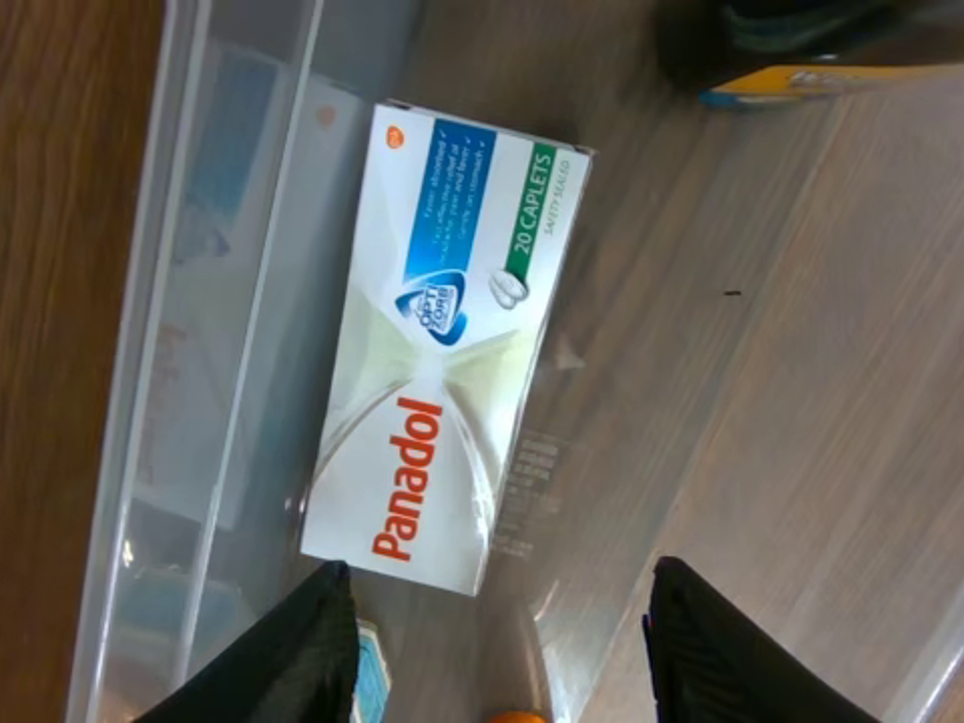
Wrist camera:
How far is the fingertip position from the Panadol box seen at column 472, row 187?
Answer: 93 millimetres
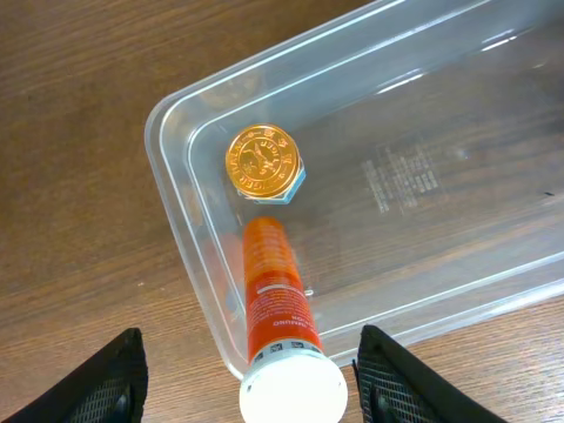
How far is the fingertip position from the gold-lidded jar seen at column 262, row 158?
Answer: 124 millimetres
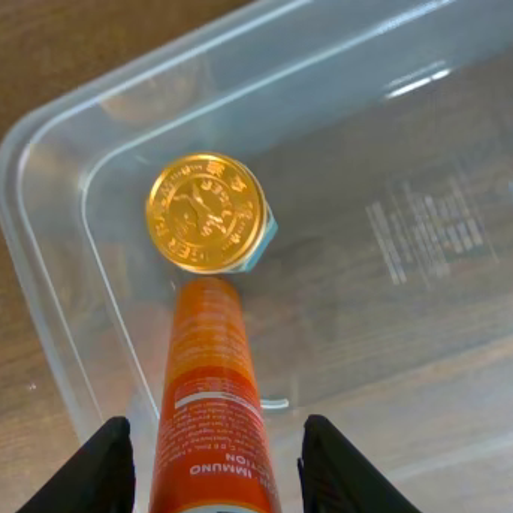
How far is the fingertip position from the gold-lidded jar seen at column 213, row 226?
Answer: 78 millimetres
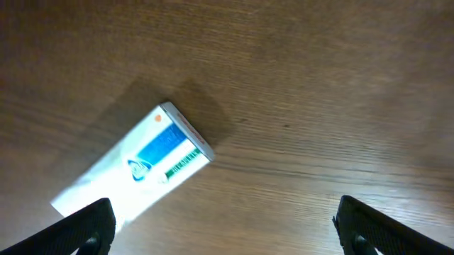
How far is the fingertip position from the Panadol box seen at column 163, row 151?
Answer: 77 millimetres
